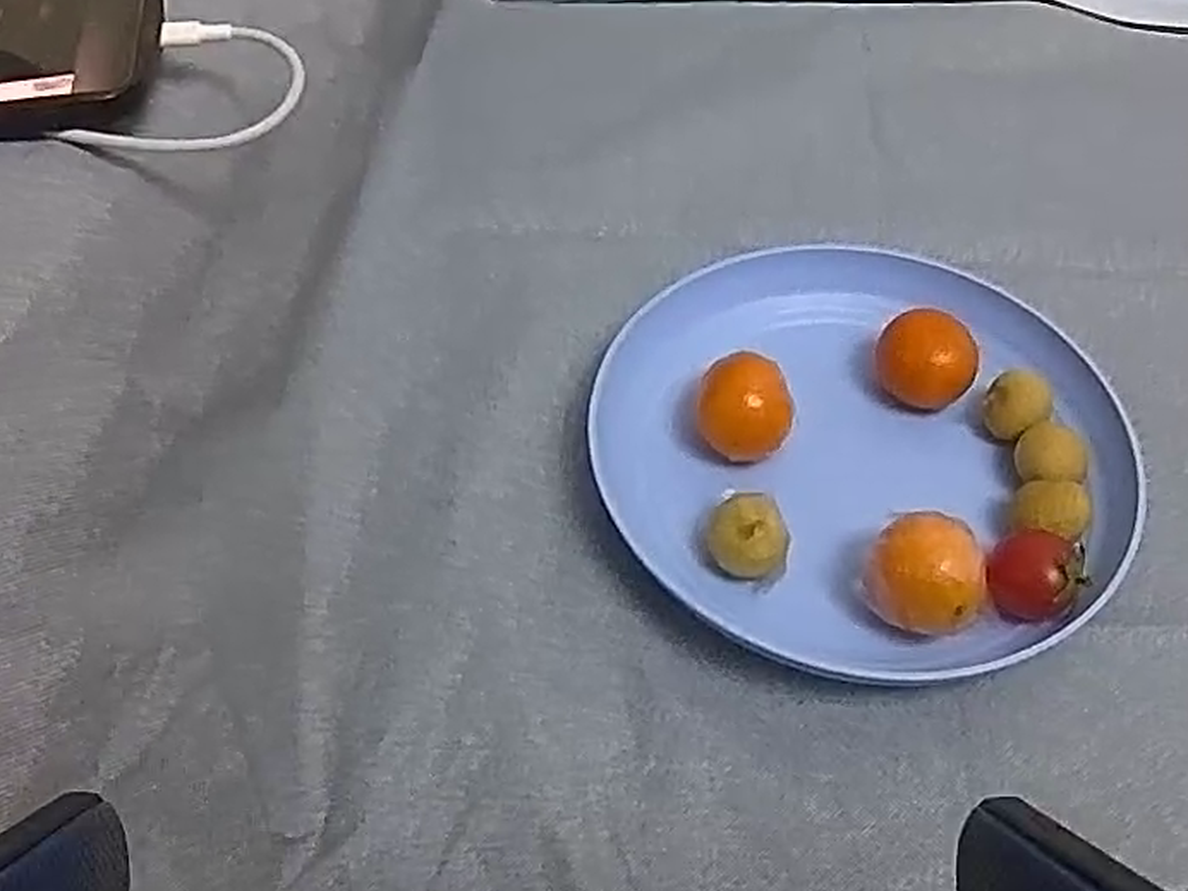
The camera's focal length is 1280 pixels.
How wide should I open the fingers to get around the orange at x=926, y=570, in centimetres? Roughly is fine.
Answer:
4 cm
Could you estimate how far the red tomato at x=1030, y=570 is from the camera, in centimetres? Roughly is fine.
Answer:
39 cm
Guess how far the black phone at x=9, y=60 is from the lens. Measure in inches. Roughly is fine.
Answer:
13 in
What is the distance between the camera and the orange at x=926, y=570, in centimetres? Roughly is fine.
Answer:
38 cm
